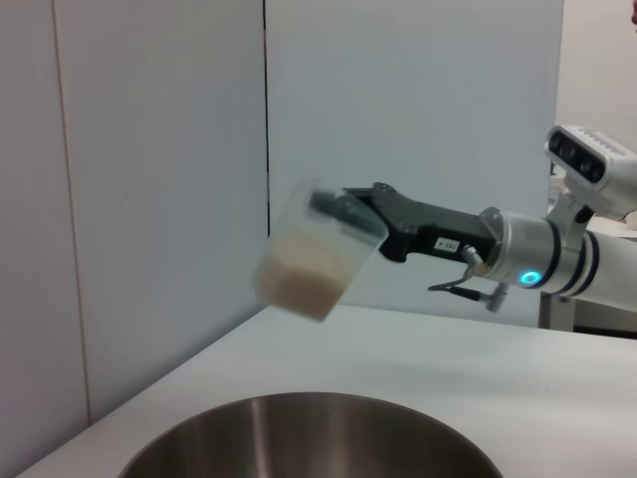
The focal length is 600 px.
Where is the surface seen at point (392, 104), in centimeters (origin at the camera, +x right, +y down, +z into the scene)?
(11.1, -18.9, 83.3)

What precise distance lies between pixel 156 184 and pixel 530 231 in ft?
1.264

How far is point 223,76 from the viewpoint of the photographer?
77.0 centimetres

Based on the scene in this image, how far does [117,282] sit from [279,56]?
0.424 meters

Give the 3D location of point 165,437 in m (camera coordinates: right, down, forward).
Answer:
(-0.093, 0.125, 0.387)

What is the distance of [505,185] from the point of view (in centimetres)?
81.2

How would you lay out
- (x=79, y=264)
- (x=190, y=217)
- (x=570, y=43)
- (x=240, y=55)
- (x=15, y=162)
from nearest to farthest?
(x=15, y=162)
(x=79, y=264)
(x=190, y=217)
(x=240, y=55)
(x=570, y=43)

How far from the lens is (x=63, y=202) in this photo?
53.8 cm

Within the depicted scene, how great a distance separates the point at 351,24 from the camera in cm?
82.6

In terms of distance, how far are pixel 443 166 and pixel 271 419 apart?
19.74 inches

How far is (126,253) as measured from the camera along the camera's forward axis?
0.624 meters

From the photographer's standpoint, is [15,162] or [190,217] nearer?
[15,162]

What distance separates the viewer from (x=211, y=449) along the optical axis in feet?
1.356

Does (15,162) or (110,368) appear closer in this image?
(15,162)

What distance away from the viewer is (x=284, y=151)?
90.1cm

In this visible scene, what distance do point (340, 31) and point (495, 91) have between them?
0.222 metres

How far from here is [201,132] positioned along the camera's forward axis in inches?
28.92
